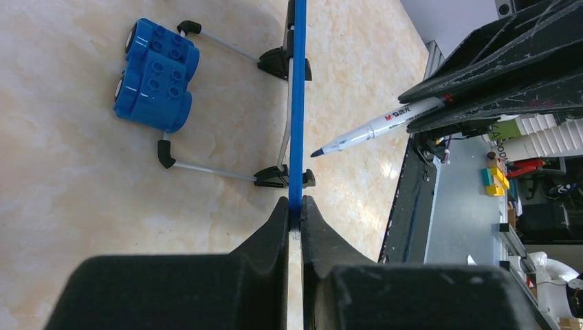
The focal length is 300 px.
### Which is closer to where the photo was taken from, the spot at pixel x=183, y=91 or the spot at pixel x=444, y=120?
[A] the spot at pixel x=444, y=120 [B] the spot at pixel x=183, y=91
[A] the spot at pixel x=444, y=120

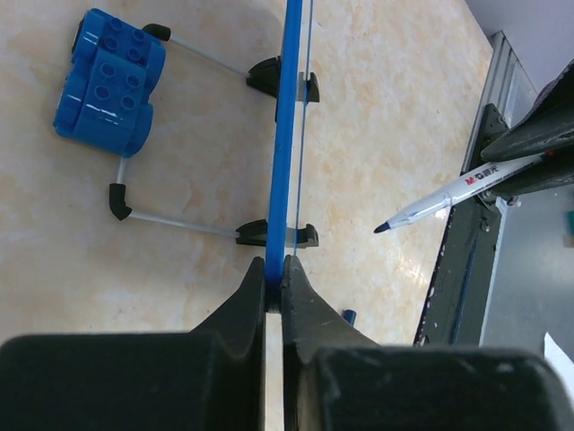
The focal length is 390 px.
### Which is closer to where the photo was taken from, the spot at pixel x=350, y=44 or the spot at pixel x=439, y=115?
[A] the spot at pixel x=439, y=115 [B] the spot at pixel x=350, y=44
[B] the spot at pixel x=350, y=44

